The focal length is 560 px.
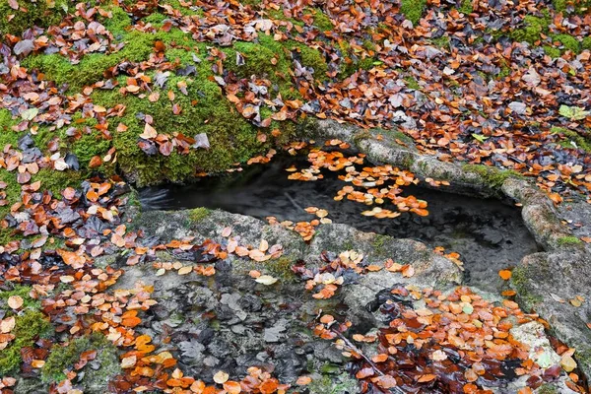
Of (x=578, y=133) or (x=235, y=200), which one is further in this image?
(x=578, y=133)

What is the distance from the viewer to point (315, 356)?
3967mm

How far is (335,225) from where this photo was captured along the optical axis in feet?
17.1

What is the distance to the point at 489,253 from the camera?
5.23 metres

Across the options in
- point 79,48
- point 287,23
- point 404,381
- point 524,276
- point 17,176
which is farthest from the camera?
point 287,23

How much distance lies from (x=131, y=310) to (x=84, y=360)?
0.53m

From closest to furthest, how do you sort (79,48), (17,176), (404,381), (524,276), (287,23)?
1. (404,381)
2. (524,276)
3. (17,176)
4. (79,48)
5. (287,23)

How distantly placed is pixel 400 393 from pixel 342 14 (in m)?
6.24

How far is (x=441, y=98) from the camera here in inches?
301

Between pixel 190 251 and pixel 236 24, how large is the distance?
364 cm

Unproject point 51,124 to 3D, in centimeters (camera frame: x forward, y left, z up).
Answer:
(580, 251, 75)

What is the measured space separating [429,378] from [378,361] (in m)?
0.36

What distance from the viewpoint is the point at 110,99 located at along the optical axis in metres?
5.93

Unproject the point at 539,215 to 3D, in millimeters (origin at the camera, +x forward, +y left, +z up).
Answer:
(5395, -2340, -175)

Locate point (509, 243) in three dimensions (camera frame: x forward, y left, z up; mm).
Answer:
(5395, -2057, -449)

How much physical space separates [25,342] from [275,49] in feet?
15.1

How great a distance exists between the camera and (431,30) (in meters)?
8.78

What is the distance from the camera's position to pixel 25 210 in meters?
5.22

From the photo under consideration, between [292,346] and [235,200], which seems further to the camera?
[235,200]

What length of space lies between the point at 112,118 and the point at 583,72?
6936mm

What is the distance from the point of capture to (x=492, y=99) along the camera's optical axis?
784cm

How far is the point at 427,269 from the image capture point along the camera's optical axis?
15.4 feet

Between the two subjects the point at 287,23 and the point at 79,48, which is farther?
the point at 287,23
